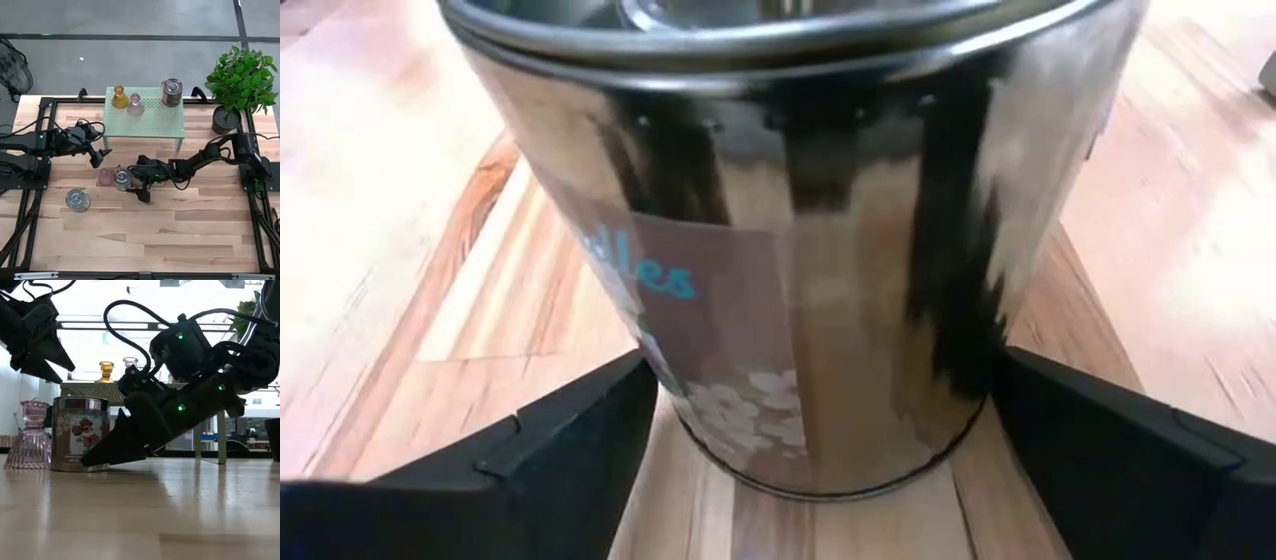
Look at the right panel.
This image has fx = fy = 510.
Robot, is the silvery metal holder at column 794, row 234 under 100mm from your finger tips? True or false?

true

